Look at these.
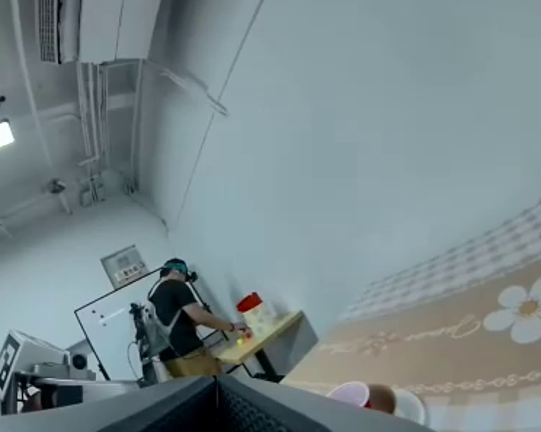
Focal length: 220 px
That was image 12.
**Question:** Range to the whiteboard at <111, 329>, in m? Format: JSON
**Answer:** {"value_m": 1.57}

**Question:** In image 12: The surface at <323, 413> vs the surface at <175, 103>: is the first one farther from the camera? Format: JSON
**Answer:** {"value": false}

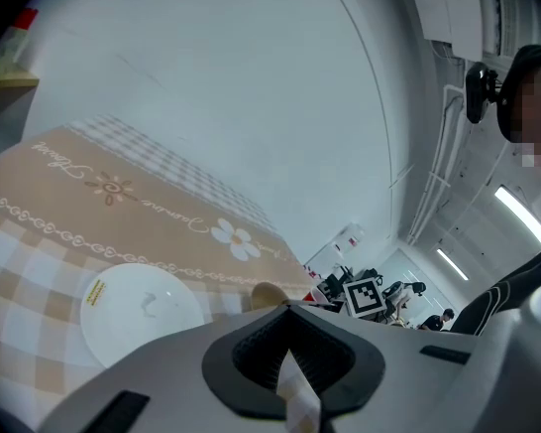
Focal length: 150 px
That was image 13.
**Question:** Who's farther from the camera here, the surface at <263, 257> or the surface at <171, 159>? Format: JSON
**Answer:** {"value": "surface at <171, 159>"}

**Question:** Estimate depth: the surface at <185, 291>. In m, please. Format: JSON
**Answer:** {"value_m": 0.20}

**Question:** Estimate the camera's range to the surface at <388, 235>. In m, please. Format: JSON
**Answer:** {"value_m": 3.06}

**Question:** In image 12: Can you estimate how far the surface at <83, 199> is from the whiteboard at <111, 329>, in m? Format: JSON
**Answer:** {"value_m": 1.84}

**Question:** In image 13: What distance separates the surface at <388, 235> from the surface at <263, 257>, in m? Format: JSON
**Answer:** {"value_m": 3.94}

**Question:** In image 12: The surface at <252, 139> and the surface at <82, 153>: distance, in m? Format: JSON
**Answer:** {"value_m": 2.14}

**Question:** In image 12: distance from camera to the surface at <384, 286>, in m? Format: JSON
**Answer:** {"value_m": 0.88}

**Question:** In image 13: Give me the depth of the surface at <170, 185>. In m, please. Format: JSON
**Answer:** {"value_m": 0.43}

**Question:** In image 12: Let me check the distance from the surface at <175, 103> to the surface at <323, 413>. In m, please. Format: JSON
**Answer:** {"value_m": 2.16}

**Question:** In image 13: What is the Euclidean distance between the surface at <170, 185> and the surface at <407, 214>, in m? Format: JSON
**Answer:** {"value_m": 4.44}

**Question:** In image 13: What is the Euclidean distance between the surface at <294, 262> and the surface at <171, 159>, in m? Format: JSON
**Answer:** {"value_m": 0.72}

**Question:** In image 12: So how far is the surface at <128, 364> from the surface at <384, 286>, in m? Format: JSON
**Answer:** {"value_m": 2.21}

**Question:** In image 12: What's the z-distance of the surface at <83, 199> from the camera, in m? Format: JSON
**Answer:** {"value_m": 2.32}

